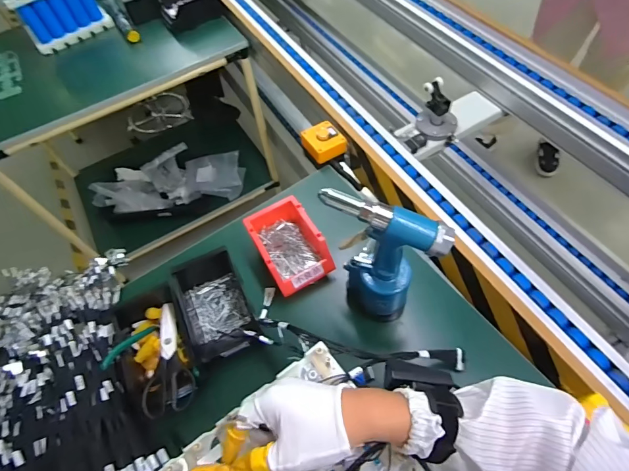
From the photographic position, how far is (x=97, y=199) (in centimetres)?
153.7

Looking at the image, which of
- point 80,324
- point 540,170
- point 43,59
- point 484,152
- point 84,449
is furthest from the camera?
point 540,170

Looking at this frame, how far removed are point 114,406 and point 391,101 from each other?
4.860 ft

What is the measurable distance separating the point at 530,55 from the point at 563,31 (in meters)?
0.790

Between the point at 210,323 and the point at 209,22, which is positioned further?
the point at 209,22

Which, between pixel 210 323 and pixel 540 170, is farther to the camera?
pixel 540 170

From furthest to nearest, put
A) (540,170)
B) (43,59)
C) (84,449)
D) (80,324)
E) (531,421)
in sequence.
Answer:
(540,170)
(43,59)
(80,324)
(84,449)
(531,421)

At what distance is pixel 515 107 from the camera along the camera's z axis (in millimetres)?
1015

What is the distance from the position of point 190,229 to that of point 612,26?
185.8cm

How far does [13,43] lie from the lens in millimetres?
1230

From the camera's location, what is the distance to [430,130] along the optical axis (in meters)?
1.010

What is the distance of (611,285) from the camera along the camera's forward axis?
1055 millimetres

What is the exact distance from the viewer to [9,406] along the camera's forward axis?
58.1 cm

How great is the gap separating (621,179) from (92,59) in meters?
1.534

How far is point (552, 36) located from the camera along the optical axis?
1589 mm

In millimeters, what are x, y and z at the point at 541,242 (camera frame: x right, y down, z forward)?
(721, 23, 1173)

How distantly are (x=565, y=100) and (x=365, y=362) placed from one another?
86.3 centimetres

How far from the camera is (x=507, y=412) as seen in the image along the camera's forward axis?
0.347 m

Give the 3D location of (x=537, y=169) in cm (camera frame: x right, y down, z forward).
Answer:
(120.0, -35.4, 200.7)

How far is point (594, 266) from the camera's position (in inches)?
42.89

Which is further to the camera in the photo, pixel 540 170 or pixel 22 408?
pixel 540 170

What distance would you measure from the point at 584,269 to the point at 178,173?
154.0 centimetres

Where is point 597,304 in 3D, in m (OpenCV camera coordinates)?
(0.827, 0.204, 1.072)
